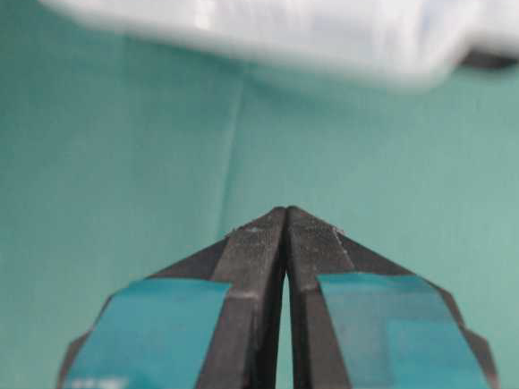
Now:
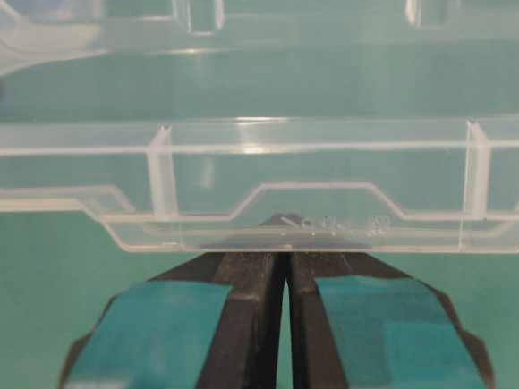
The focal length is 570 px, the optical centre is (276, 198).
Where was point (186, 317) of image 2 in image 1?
moved
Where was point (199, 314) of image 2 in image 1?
moved
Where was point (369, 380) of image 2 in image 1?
on the gripper
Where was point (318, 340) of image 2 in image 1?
on the gripper
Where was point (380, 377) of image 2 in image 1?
on the gripper
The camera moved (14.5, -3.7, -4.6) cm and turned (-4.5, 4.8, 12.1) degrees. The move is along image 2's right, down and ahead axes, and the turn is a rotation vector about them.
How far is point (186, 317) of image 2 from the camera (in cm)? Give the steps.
Match in image 1: it moved, so can't triangulate
Estimated depth ≈ 7.8 cm
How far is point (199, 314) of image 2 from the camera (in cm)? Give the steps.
Match in image 1: it moved, so can't triangulate
Estimated depth ≈ 7.8 cm
